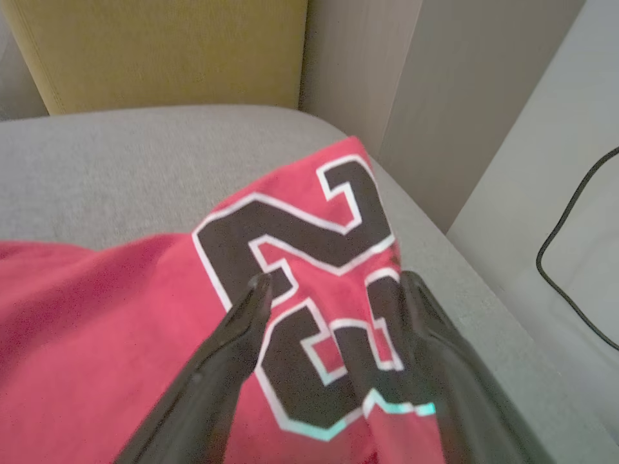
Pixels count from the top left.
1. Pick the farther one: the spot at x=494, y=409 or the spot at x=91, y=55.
the spot at x=91, y=55
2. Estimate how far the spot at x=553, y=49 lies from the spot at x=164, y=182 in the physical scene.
17.7 inches
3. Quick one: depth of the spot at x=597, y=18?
12.9 inches
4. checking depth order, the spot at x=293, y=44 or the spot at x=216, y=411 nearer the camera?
the spot at x=216, y=411
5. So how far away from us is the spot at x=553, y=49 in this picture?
14.3 inches
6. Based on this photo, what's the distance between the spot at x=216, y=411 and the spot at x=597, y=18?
20.0 inches
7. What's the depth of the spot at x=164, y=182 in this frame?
8.3 inches
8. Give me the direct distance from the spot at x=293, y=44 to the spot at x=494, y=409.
17.0 inches
